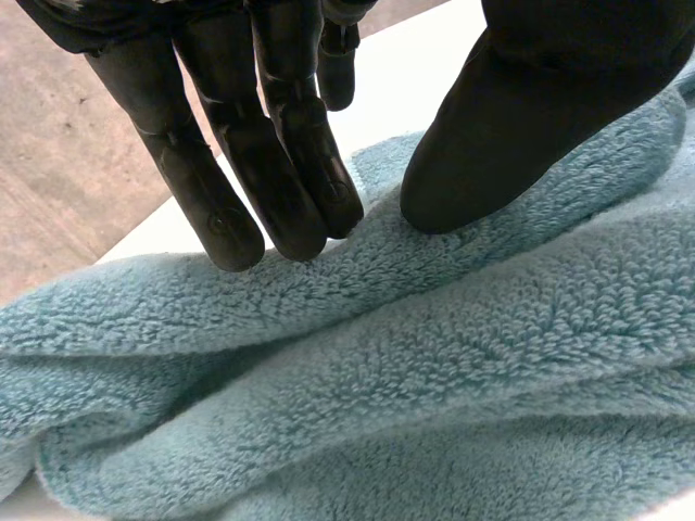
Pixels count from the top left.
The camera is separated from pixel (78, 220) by 567 millimeters.
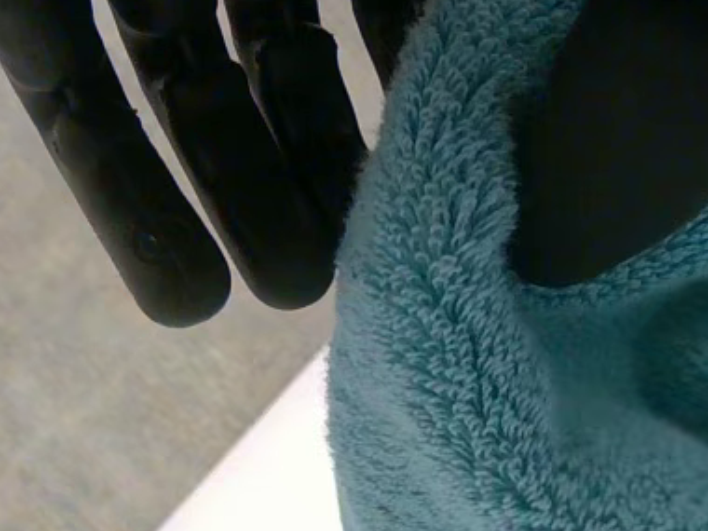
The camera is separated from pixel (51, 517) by 622 millimeters.
